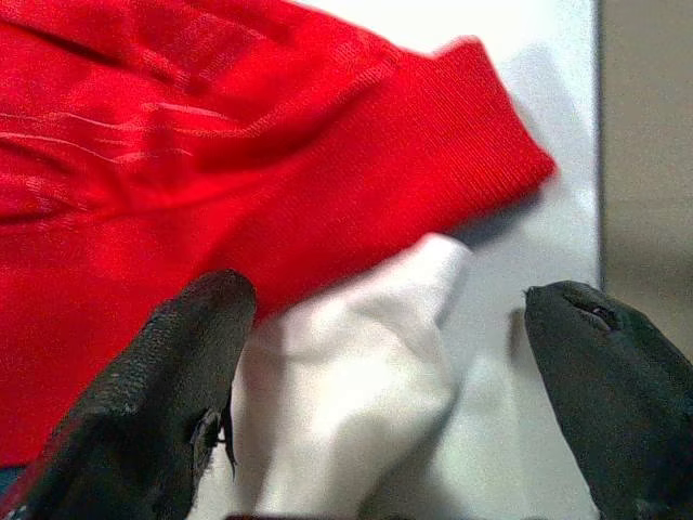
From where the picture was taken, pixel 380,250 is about 4 in away.
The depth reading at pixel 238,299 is 3 in.
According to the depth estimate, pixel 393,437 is 4 in from the camera.
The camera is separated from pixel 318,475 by 4 in.
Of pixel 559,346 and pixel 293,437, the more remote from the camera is pixel 293,437.
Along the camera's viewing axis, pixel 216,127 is 5 in out.
